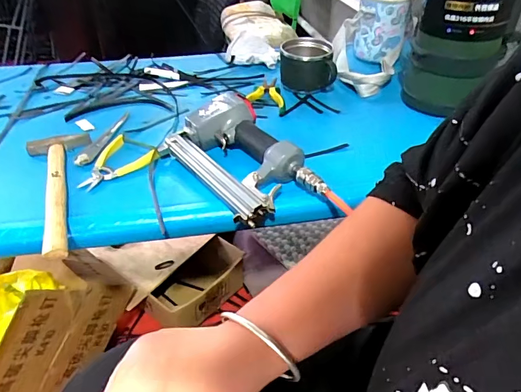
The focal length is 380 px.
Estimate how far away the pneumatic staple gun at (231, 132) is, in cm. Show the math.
Endpoints: (183, 125), (274, 208)
Physical size ≈ 17.9 cm
Size in the image = sqrt((274 - 183)^2 + (208 - 125)^2) = 123 px
Depth = focal length * physical size / size in the image = 380 * 17.9 / 123 = 55.3 cm
